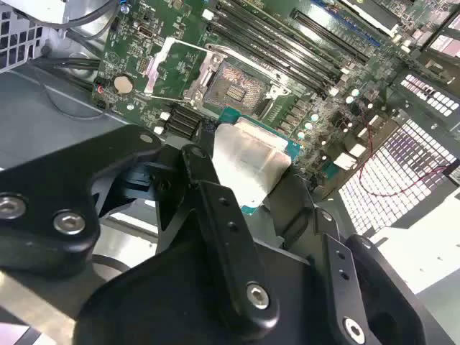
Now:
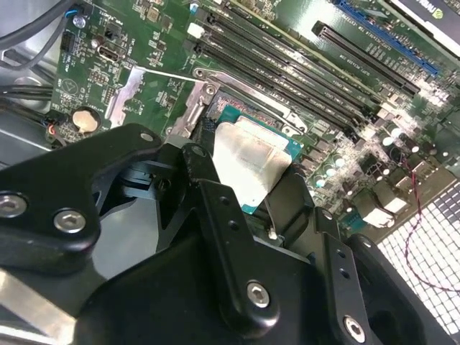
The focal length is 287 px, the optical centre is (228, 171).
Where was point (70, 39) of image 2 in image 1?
[117, 21]
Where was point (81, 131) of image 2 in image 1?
[119, 93]
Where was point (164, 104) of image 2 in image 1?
[183, 72]
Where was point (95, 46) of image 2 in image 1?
[136, 26]
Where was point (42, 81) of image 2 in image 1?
[90, 55]
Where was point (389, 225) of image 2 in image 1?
[353, 167]
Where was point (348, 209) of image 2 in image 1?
[324, 157]
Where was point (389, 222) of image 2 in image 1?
[354, 165]
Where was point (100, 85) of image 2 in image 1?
[136, 56]
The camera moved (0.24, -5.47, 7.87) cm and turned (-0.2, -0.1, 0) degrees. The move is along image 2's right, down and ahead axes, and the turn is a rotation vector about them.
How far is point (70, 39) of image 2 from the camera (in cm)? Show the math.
In image 1: (117, 21)
Lens distortion: small
With the camera's turn undone = (117, 21) rotated by (0.2, 0.1, 0) degrees = (117, 20)
Shift in x = 117 − 70 = 47 px
Pixels from centre = 117 − 228 = -111 px
Depth = (focal length × move right − pixels from centre × move ahead) / shift = (287 × 0.24 − (-111) × 7.87) / 47 = (68.88 − (-873.57)) / 47 = 942.45 / 47 = 20.1 cm
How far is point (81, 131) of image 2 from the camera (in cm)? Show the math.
In image 1: (119, 93)
Lens distortion: small
With the camera's turn undone = (119, 93) rotated by (0.2, 0.1, 0) degrees = (119, 92)
Shift in y = 92 − 131 = -39 px
Pixels from centre = 92 − 171 = -79 px
Depth = (focal length × move down − pixels from centre × move ahead) / shift = (287 × (-5.47) − (-79) × 7.87) / (-39) = (-1569.89 − (-621.73)) / (-39) = -948.16 / (-39) = 24.3 cm
